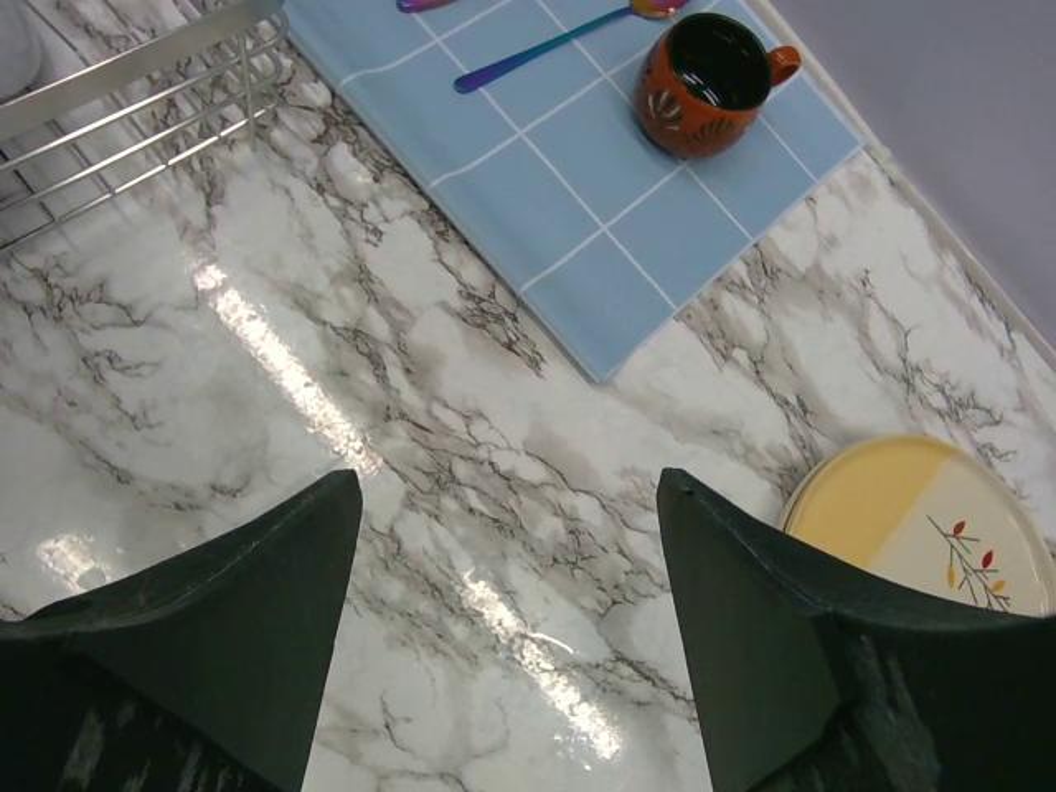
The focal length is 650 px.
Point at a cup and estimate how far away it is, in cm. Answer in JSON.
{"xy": [710, 75], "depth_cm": 43.5}
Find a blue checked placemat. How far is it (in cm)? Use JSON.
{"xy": [606, 231], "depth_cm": 41.9}
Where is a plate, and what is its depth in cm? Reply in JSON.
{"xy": [903, 507], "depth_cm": 41.2}
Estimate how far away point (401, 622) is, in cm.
33.6
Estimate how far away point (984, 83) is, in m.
0.437
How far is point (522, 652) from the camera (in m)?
0.348
